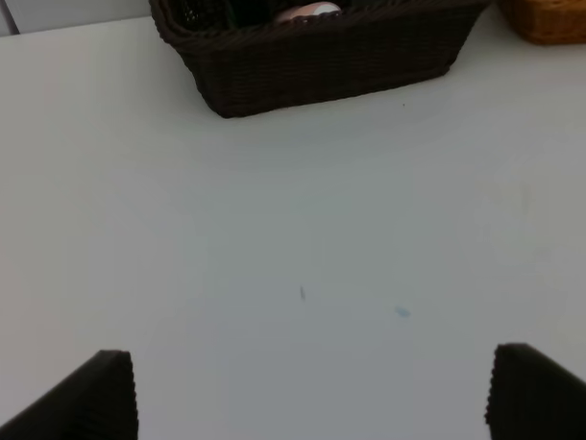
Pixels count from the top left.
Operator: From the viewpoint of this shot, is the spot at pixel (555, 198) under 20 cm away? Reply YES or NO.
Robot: NO.
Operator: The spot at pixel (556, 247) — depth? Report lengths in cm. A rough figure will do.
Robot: Roughly 42 cm.
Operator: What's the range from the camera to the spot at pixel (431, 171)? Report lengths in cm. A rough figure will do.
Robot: Roughly 47 cm.
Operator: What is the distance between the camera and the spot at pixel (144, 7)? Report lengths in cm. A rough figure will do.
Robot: Roughly 62 cm.
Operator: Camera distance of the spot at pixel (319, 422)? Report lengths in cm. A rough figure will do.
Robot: Roughly 34 cm.
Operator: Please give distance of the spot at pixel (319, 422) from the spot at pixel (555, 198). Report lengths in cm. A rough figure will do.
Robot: Roughly 25 cm.
